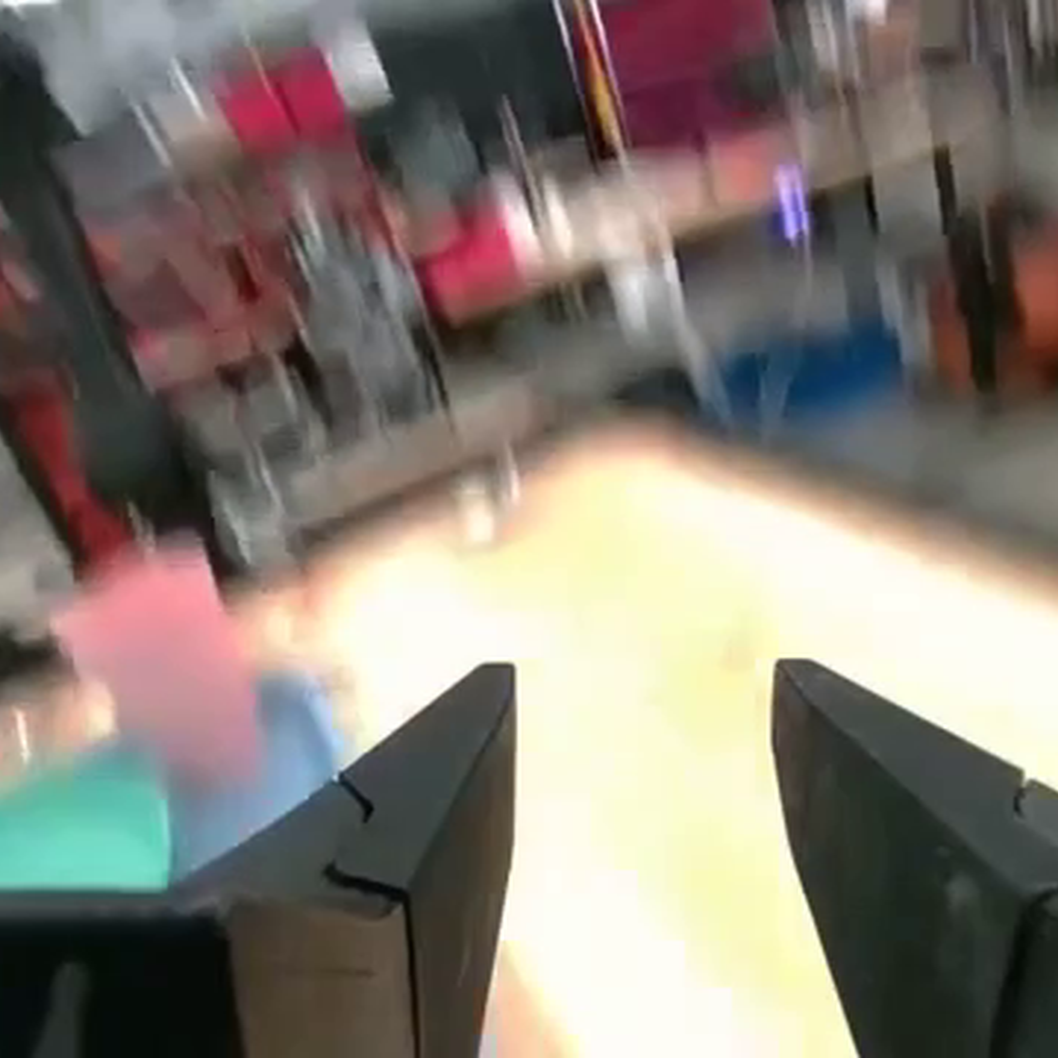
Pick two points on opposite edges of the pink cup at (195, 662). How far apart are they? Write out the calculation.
True span ≈ 6.6 cm
Opposite edges: (115, 698), (241, 642)
Span in pixels = √((241 - 115)² + (698 - 642)²) = 138 px
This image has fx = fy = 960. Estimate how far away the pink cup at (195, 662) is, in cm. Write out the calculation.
Depth = focal length · true span / span in pixels = 960 · 6.6 / 138 = 45.9 cm
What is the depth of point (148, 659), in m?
0.442
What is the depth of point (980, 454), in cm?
235.8
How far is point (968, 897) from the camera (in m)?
0.065
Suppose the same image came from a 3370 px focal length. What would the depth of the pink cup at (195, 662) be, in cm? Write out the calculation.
Depth = focal length · true span / span in pixels = 3370 · 6.6 / 138 = 161.2 cm
